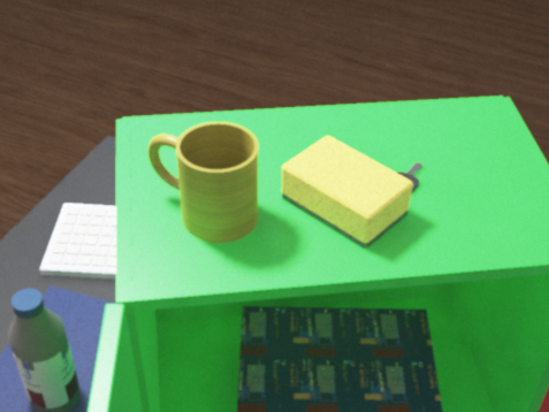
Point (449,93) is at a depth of 288.4 cm.
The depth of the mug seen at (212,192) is 64.8 cm.
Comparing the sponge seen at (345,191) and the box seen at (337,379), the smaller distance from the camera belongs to the sponge.
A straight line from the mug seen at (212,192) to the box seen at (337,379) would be 32.8 cm long.
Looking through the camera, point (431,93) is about 288.1 cm away.
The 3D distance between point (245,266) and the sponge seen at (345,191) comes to 10.3 cm.
